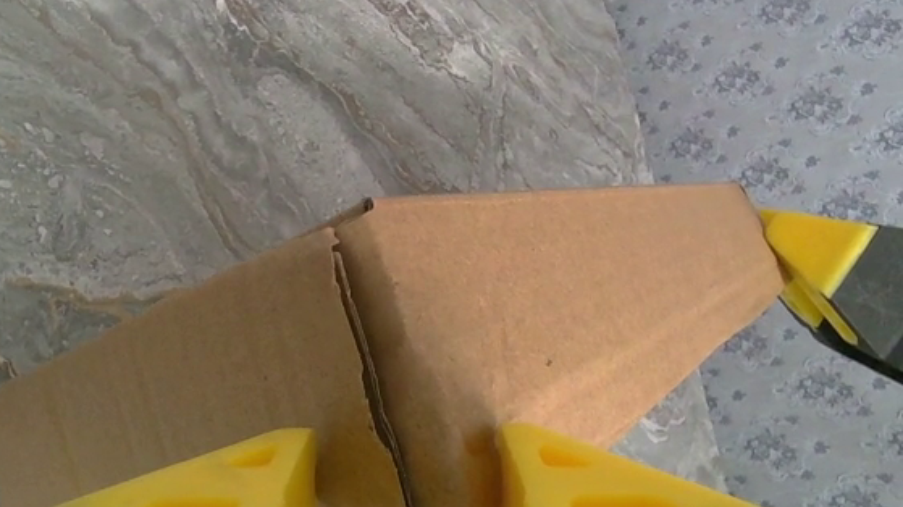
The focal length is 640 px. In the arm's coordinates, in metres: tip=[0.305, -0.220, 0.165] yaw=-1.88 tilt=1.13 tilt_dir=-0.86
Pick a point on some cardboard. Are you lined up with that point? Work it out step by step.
Cardboard: pixel (427, 320)
Where the gripper would land, going straight down: (402, 462)
Error right in the image ≈ -0.002 m
Error up in the image ≈ 0.019 m
Image right, in the arm's axes = (cos(yaw), sin(yaw)) = (cos(-1.88), sin(-1.88)) = (-0.304, -0.953)
Image up, in the arm's axes = (-sin(yaw), cos(yaw)) = (0.953, -0.304)
Move = error right · image right + error up · image up = -0.002 · (-0.304, -0.953) + 0.019 · (0.953, -0.304) = (0.019, -0.004) m
Goal = tip + move = (0.305, -0.220) + (0.019, -0.004) = (0.324, -0.224) m
Length of the move = √(0.019² + (-0.004)²) = 0.019 m
Lined up (within 0.02 m)? 0.019 < 0.02, so yes
